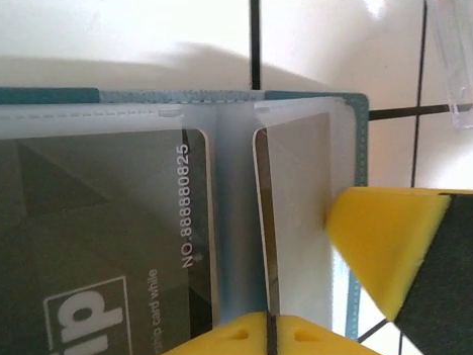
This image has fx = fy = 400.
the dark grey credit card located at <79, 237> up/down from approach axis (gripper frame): 3.6 centimeters up
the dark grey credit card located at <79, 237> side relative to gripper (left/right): left
